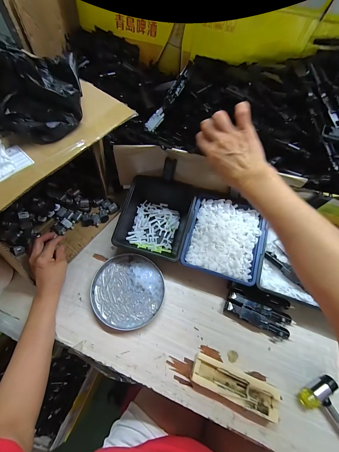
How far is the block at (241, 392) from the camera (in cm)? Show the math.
Endpoints: (193, 365), (278, 408)
Physical size ≈ 16.2 cm
Apparent size = √((278 − 193)² + (408 − 365)²) = 95 px
Focal length ≈ 200 px
Depth = focal length × physical size ÷ apparent size = 200 × 16.2 ÷ 95 = 34.1 cm
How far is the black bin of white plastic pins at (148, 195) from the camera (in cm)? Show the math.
Endpoints: (162, 178), (141, 254)
Physical size ≈ 17.7 cm
Apparent size = √((162 − 141)² + (254 − 178)²) = 79 px
Depth = focal length × physical size ÷ apparent size = 200 × 17.7 ÷ 79 = 44.8 cm
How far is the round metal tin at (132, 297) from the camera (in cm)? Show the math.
Endpoints: (127, 253), (127, 331)
Physical size ≈ 15.9 cm
Apparent size = 331 − 253 = 78 px
Depth = focal length × physical size ÷ apparent size = 200 × 15.9 ÷ 78 = 40.8 cm
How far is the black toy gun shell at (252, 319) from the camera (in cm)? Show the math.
Endpoints: (224, 305), (289, 336)
Physical size ≈ 14.0 cm
Apparent size = √((289 − 224)² + (336 − 305)²) = 72 px
Depth = focal length × physical size ÷ apparent size = 200 × 14.0 ÷ 72 = 38.9 cm
